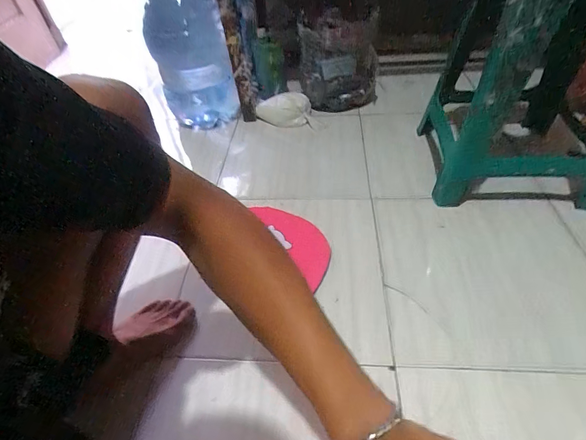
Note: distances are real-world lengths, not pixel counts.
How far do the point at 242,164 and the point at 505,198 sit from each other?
743 mm

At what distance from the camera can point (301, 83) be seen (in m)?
1.09

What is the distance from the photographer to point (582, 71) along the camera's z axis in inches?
30.47

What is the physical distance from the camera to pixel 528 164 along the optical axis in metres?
0.72

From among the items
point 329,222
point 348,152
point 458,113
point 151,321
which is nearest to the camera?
point 151,321

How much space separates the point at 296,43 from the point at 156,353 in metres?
0.86

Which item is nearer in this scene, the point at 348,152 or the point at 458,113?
the point at 348,152

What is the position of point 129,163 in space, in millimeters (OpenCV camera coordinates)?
(-127, -44, 260)

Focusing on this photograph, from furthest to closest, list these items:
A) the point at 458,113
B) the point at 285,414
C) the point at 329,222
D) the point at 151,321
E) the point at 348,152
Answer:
the point at 458,113, the point at 348,152, the point at 329,222, the point at 151,321, the point at 285,414

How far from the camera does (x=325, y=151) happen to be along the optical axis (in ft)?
3.14

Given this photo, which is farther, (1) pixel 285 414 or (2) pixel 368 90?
(2) pixel 368 90

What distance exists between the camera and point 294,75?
42.98 inches

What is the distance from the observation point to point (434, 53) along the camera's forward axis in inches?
48.40

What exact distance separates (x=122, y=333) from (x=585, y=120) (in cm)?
119.9

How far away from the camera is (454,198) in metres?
0.81

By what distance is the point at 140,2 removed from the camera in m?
2.35

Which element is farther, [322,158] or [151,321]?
[322,158]

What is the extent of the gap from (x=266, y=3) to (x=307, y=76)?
231 mm

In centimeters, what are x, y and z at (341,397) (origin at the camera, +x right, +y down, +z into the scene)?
(3.5, 12.8, 24.2)

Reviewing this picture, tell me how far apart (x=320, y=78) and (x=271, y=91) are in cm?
21.4

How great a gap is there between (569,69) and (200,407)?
1025 millimetres

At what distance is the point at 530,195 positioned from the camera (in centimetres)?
76.6

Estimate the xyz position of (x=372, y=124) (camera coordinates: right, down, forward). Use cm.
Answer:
(26.2, -31.7, 110.7)
